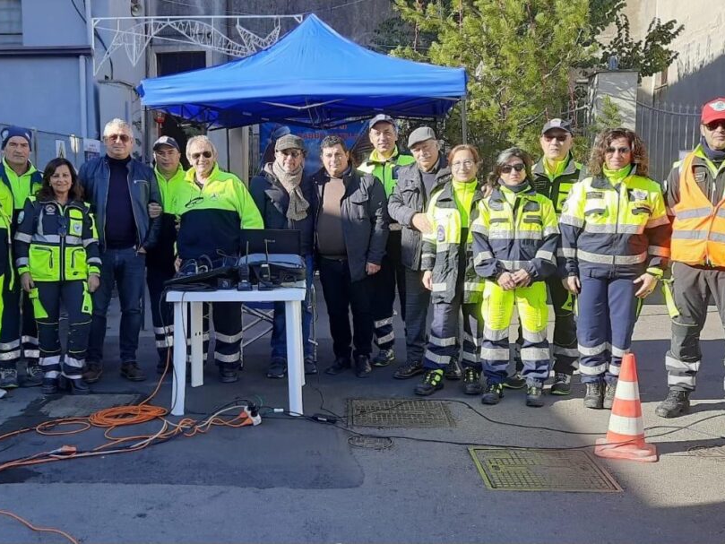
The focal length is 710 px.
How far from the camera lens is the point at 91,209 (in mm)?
5810

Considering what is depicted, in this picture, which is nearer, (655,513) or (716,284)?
(655,513)

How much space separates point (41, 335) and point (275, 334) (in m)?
1.90

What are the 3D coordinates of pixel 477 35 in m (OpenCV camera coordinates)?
(1.58, -3.26, 9.84)

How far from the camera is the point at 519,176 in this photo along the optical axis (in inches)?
205

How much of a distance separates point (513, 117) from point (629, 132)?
4.81 meters

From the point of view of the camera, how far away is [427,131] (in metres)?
5.81

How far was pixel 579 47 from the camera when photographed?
31.6 ft

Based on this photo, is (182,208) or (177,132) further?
(177,132)

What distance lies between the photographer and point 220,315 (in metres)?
5.86

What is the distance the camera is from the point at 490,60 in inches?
387

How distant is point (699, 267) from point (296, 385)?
9.55 feet

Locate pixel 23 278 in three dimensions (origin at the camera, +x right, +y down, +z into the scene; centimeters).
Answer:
(-264, 5, 549)

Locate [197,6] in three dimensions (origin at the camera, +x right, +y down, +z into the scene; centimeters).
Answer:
(-382, -615, 1639)

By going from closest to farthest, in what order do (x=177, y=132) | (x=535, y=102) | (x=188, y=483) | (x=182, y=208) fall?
(x=188, y=483) < (x=182, y=208) < (x=535, y=102) < (x=177, y=132)

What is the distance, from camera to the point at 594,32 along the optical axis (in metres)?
12.9

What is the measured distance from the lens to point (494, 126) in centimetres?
977

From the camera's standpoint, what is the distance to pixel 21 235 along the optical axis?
18.0ft

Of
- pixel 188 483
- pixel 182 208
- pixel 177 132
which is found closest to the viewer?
pixel 188 483

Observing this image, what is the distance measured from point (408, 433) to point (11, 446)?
2.55 meters

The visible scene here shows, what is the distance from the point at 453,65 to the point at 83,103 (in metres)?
6.00

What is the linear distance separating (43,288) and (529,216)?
12.4 feet

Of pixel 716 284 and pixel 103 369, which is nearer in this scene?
pixel 716 284
